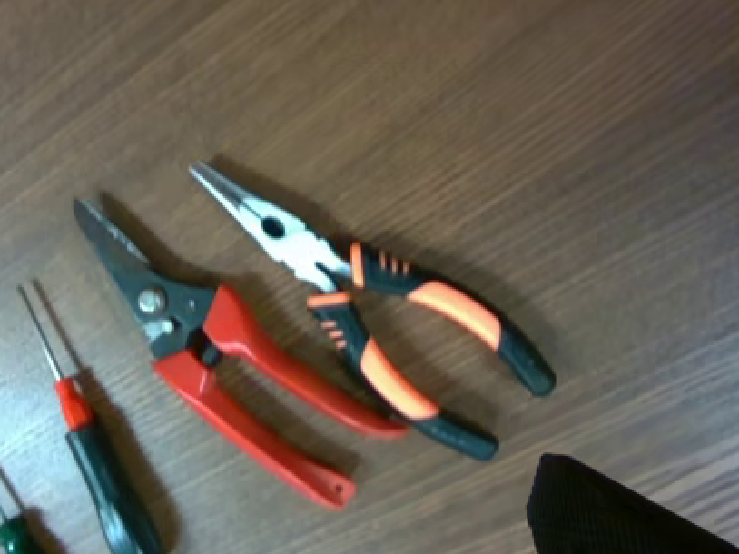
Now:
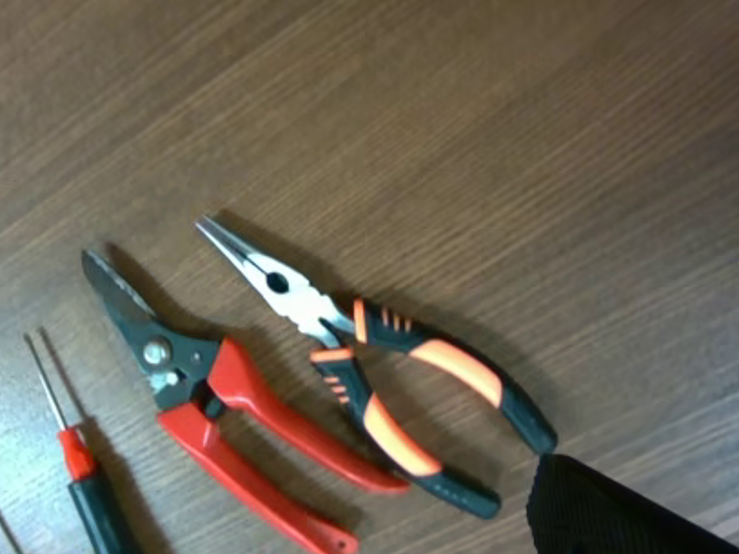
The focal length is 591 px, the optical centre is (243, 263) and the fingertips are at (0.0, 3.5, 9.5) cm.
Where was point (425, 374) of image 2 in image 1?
[424, 317]
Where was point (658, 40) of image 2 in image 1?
out of view
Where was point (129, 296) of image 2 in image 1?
[123, 245]
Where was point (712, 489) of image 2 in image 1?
[710, 428]
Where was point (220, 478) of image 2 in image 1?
[218, 426]
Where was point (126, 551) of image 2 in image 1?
[124, 499]
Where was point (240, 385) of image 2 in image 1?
[236, 333]
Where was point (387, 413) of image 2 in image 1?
[385, 358]
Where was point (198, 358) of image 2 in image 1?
[193, 306]
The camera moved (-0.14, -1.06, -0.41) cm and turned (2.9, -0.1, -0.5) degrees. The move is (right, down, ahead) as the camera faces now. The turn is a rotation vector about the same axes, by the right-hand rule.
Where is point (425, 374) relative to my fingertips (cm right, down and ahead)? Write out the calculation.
Same point in image 1: (424, 317)
Lens distortion: small
With the camera's turn undone = (424, 317) rotated by (-2.9, 0.1, 0.5) degrees = (426, 349)
Disparity in y = 349 − 374 = -25 px
Pixels from centre = 349 − 263 = 86 px
Depth = (focal length × move down − pixels from centre × move ahead) / disparity = (591 × (-1.06) − 86 × (-0.41)) / (-25) = (-626.46 − (-35.26)) / (-25) = -591.2 / (-25) = 23.6 cm
Right of the camera = (x − centre x) × depth / focal length = (425 − 243) × 23.6 / 591 = 7.3 cm
Down from the camera = (y − centre y) × depth / focal length = (374 − 263) × 23.6 / 591 = 4.4 cm
From the fingertips = (right, down, depth) − fingertips = (7.3, 4.4, 23.6) − (0.0, 3.5, 9.5) = (7.3, 0.9, 14.1) cm
Between the fingers? no
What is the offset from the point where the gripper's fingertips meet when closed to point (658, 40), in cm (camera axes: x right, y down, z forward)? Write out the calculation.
Same point in image 1: out of view, so can't triangulate
Estimated depth ≈ 22.6 cm
Right of the camera ≈ 16.1 cm
Down from the camera ≈ -8.6 cm
From the fingertips = (right, down, depth) − fingertips = (16.1, -8.6, 22.6) − (0.0, 3.5, 9.5) = (16.1, -12.1, 13.1) cm
Between the fingers? no
